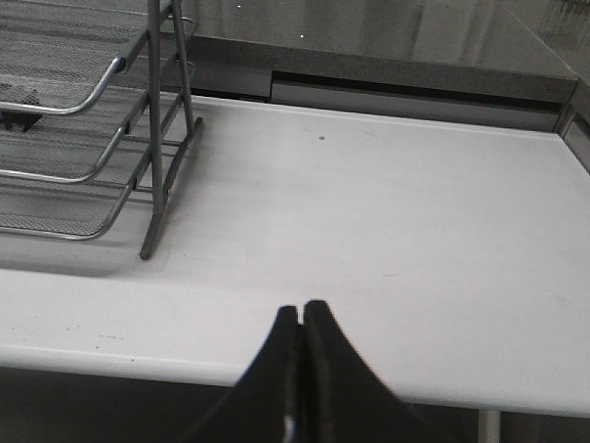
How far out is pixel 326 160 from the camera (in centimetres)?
64.2

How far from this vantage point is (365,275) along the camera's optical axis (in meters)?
0.484

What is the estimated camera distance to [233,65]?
716 millimetres

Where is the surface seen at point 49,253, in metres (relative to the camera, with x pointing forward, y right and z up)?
(0.467, -0.235, -0.031)

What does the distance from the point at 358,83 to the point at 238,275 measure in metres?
0.407

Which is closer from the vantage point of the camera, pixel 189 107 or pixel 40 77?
pixel 40 77

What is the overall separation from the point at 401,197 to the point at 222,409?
1.786 feet

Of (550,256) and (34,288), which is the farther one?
(550,256)

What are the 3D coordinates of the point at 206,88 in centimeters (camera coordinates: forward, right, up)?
(74.5, -13.7, 20.6)

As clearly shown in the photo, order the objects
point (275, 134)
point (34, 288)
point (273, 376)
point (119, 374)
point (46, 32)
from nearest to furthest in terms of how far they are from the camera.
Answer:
point (273, 376) → point (119, 374) → point (34, 288) → point (46, 32) → point (275, 134)

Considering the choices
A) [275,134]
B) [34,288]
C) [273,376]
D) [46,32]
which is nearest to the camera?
[273,376]

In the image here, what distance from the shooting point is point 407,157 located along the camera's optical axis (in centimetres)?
66.6

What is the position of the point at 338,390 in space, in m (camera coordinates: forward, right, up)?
(0.076, 0.007, -0.026)

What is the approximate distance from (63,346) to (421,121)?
584mm

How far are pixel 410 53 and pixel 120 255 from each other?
50.9cm

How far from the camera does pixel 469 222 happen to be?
0.566 m

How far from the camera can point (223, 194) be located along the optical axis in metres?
0.566

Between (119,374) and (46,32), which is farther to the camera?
(46,32)

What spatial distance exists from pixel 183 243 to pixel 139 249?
0.043 meters

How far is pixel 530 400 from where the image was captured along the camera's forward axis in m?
0.396

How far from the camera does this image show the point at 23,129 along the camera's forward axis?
446 mm

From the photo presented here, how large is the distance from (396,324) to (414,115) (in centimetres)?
42.0

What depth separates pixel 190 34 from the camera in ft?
1.958
